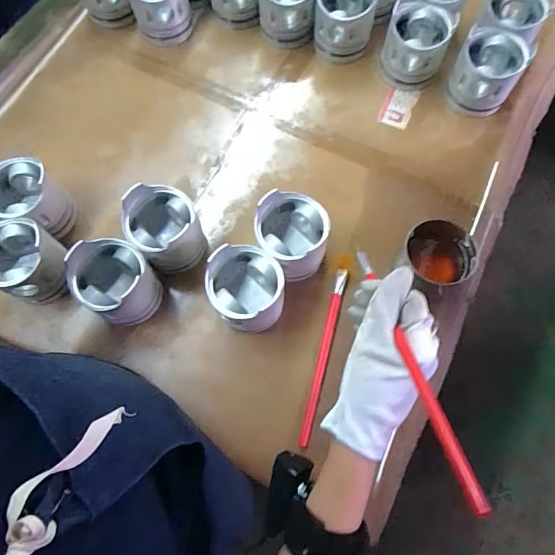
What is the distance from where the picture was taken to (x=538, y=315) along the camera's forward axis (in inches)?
62.43

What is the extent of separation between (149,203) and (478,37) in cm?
62.4

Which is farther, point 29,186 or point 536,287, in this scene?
point 536,287

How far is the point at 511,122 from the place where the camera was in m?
0.770

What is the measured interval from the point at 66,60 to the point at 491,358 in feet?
5.574

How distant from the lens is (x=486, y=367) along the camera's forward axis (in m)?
1.694

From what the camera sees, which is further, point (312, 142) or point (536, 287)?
point (536, 287)

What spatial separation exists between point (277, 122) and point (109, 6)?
421mm

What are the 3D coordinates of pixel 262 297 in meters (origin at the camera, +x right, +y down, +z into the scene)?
(-0.023, 0.029, 0.625)

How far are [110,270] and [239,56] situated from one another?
0.508m

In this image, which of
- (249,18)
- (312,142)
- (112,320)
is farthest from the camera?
(249,18)

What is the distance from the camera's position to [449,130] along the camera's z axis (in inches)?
30.59

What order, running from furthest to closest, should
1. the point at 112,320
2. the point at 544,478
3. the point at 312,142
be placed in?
1. the point at 544,478
2. the point at 312,142
3. the point at 112,320

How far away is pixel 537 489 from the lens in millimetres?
1520

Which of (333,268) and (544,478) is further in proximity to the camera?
(544,478)

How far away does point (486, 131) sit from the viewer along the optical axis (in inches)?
30.20

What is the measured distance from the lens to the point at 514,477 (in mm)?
1555

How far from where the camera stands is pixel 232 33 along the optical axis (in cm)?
85.8

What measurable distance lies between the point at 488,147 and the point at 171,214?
1.843 feet

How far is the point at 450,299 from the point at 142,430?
0.496 m

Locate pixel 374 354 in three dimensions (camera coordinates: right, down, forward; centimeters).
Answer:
(7.7, 6.1, 33.3)

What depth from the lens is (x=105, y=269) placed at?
2.019 feet

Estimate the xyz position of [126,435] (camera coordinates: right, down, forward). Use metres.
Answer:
(-0.100, 0.104, 0.275)
